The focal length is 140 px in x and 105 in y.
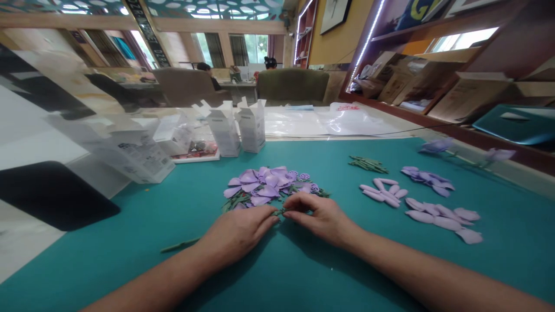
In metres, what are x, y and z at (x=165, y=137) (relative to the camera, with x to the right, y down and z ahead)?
(-0.340, -0.079, 0.416)

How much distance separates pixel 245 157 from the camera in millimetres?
489

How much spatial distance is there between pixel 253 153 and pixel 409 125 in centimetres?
79.2

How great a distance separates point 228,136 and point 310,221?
0.350m

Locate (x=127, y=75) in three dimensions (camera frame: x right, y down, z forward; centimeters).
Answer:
(-368.6, -266.4, 335.7)

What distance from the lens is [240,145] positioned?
0.521 m

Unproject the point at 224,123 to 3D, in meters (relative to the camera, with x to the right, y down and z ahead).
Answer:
(-0.143, -0.119, 0.375)

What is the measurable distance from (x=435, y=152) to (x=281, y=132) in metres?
0.604

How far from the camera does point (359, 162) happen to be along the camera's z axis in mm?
443

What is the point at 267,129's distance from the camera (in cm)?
70.5

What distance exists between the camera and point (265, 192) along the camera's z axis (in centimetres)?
32.9

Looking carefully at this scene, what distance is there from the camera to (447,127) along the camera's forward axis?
0.569m

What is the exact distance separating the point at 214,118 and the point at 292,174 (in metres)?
0.292

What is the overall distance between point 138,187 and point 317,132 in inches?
28.26

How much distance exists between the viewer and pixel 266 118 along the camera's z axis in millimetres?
850

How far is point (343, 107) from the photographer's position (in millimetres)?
972

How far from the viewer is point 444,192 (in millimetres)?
352

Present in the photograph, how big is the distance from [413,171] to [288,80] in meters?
1.404
